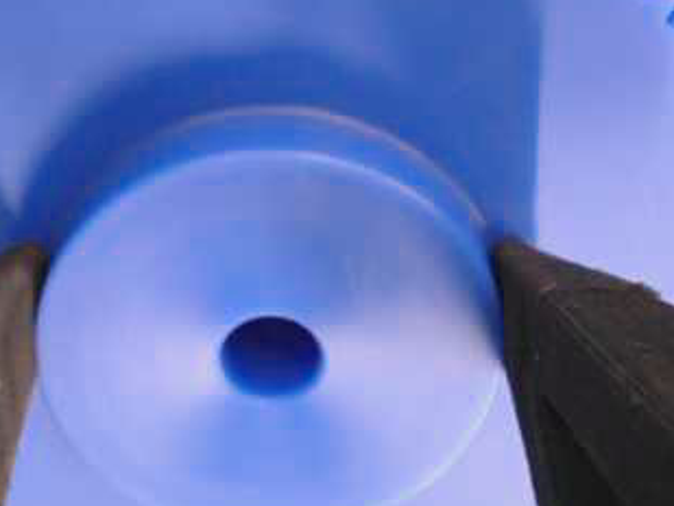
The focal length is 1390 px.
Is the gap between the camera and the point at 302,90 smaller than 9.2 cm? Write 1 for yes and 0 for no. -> 0
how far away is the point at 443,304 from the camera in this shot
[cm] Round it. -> 15
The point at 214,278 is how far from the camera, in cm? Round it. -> 15
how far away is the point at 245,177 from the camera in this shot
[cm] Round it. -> 14
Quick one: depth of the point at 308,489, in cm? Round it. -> 16
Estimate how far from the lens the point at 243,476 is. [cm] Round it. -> 16
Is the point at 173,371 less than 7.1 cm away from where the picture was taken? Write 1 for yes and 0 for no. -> 0
